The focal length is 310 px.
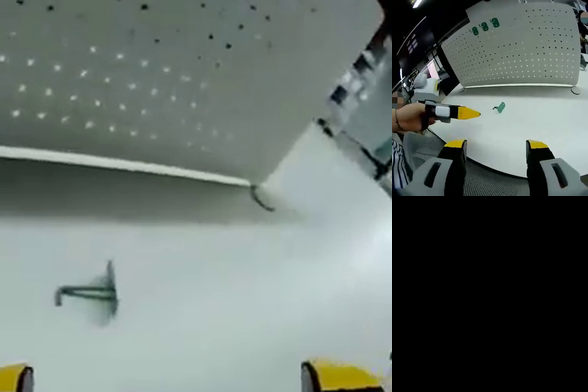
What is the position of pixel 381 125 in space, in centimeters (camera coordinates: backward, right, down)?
(-402.0, 279.2, -109.6)

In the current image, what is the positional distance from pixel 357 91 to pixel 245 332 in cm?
449.5

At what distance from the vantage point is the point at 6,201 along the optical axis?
0.752 feet

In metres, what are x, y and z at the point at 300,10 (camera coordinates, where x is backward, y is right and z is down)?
(-0.301, 0.125, -0.214)

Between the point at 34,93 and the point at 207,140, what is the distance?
0.218 metres

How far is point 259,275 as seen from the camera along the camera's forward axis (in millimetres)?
341

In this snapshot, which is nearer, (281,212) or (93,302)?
(93,302)

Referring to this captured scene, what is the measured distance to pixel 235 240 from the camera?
36.8 cm

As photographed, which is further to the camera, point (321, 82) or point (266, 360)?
point (321, 82)

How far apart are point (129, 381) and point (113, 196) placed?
0.187 meters

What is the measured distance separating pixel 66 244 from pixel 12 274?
56 millimetres

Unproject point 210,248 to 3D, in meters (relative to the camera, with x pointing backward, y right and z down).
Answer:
(-0.331, 0.016, 0.056)

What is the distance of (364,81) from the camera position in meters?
3.718

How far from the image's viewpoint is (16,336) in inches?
6.14

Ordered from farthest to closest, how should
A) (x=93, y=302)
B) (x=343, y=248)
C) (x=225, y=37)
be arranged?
1. (x=343, y=248)
2. (x=225, y=37)
3. (x=93, y=302)

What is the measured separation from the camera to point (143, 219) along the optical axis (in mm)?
308

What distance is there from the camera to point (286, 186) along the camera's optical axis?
620mm

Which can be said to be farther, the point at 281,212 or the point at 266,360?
the point at 281,212

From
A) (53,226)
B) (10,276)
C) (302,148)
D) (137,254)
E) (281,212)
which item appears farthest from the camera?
(302,148)

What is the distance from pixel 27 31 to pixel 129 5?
88mm

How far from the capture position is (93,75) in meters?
0.260

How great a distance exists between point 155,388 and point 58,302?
3.52 inches

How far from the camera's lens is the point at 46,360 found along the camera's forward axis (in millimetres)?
156
